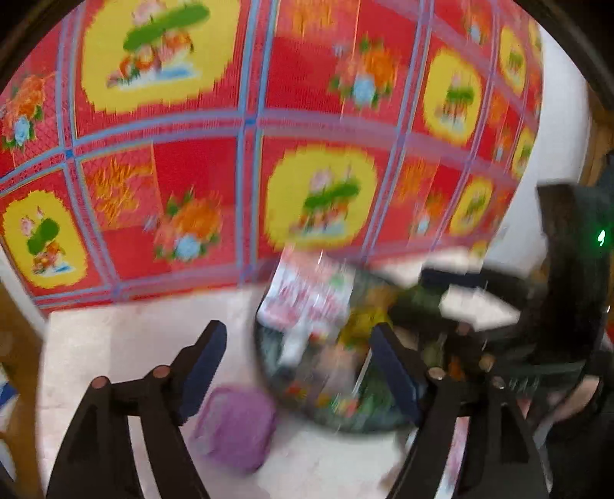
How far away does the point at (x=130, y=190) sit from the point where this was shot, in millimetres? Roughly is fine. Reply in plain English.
Its depth is about 145 mm.
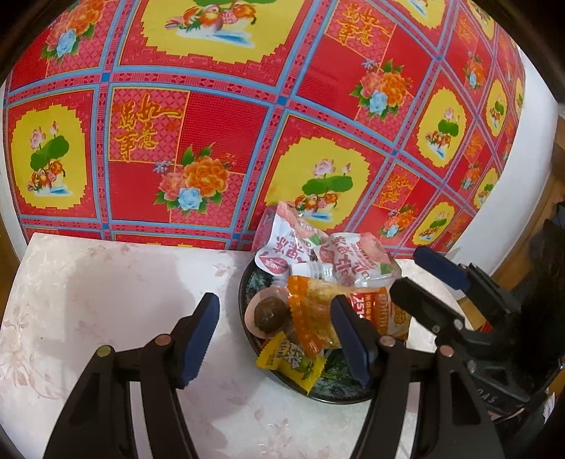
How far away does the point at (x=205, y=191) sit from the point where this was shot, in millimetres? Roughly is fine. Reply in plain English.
Its depth is about 191 mm.
